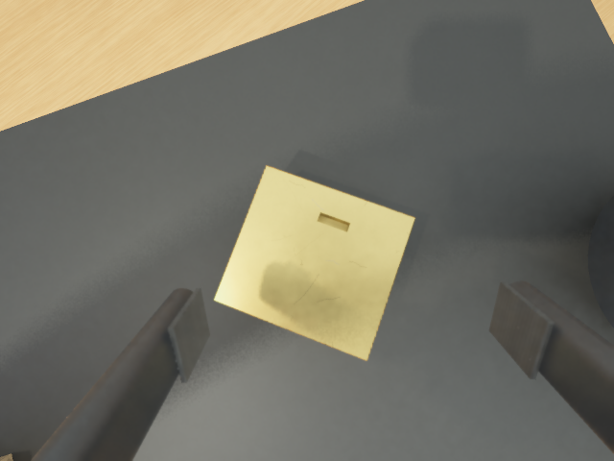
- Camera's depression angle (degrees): 84
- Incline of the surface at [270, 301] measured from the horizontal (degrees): 0
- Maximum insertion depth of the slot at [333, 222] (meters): 0.010
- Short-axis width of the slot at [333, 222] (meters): 0.005
